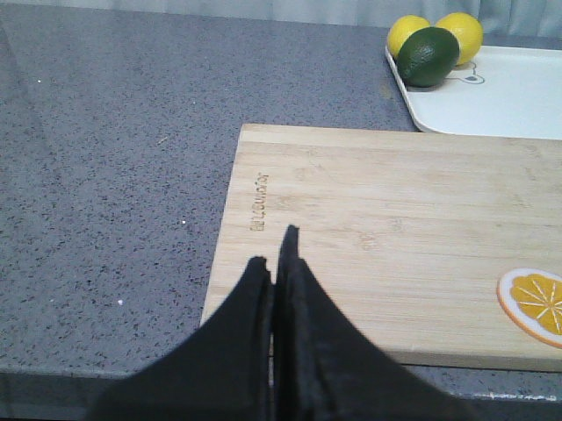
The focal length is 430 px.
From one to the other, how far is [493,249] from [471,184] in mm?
76

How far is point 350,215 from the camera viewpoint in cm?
32.6

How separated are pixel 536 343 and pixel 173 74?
1.567 feet

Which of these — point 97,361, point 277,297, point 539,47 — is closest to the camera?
point 277,297

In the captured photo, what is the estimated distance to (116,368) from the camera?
0.240m

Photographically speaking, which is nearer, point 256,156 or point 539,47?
point 256,156

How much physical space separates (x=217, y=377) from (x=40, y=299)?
0.257 meters

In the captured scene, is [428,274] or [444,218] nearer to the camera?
[428,274]

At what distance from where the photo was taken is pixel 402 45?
540 millimetres

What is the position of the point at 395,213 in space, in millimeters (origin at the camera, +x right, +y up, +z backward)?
(87, -17, -330)

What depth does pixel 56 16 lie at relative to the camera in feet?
2.331

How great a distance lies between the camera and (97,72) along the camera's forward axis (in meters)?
0.546

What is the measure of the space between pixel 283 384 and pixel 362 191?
0.268m

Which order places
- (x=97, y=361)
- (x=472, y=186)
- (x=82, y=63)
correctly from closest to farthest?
(x=97, y=361) → (x=472, y=186) → (x=82, y=63)

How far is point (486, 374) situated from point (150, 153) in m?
0.321

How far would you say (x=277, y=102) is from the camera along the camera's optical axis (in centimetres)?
50.5

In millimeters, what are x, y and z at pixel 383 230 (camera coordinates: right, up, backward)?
(74, -29, -315)

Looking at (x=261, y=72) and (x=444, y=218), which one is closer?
(x=444, y=218)

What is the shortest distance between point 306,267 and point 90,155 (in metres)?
0.345

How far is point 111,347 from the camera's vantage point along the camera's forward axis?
9.84 inches

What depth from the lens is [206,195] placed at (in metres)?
0.363

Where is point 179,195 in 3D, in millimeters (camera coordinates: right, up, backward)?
(-86, -3, -361)

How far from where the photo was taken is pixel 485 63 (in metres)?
0.616
